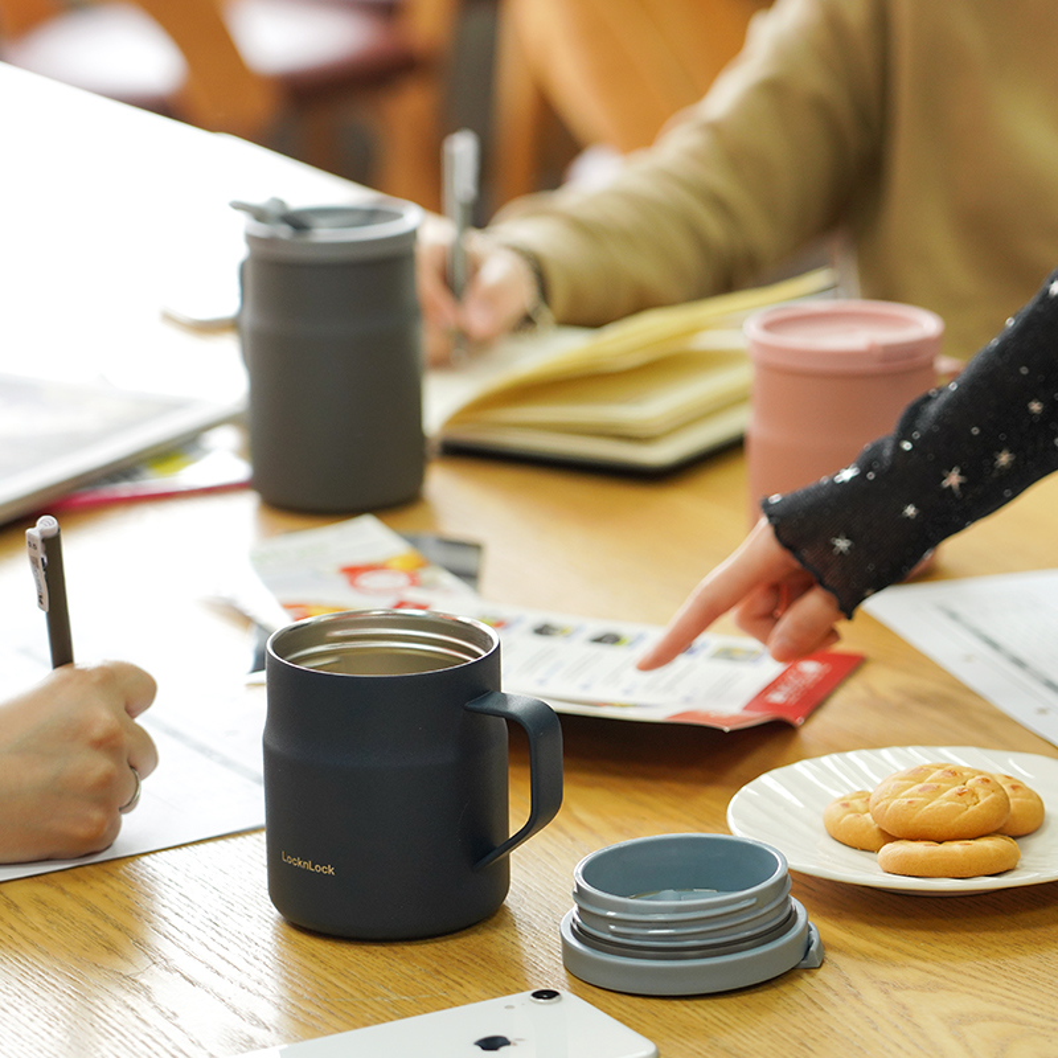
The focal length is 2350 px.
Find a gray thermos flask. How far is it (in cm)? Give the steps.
Pixel: (333, 356)
Opposite edges: (325, 208), (339, 509)
Apparent size = √((339 - 325)² + (509 - 208)²) = 301 px
Physical size ≈ 14.8 cm
Distance = focal length · physical size / apparent size = 2350 · 14.8 / 301 = 115.5 cm
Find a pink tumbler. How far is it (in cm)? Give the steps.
Pixel: (831, 385)
Opposite edges: (749, 464), (913, 306)
Apparent size = √((913 - 749)² + (464 - 306)²) = 228 px
Physical size ≈ 10.3 cm
Distance = focal length · physical size / apparent size = 2350 · 10.3 / 228 = 106.2 cm
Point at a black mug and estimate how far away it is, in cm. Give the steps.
Pixel: (394, 774)
Opposite edges: (394, 938), (397, 610)
Apparent size = √((397 - 394)² + (938 - 610)²) = 328 px
Physical size ≈ 10.8 cm
Distance = focal length · physical size / apparent size = 2350 · 10.8 / 328 = 77.4 cm
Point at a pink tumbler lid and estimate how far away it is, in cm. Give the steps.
Pixel: (844, 336)
Opposite edges: (746, 336), (942, 333)
Apparent size = √((942 - 746)² + (336 - 333)²) = 196 px
Physical size ≈ 9.0 cm
Distance = focal length · physical size / apparent size = 2350 · 9.0 / 196 = 107.9 cm
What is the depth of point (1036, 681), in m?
0.955
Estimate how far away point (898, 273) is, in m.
1.592
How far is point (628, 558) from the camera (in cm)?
110.8
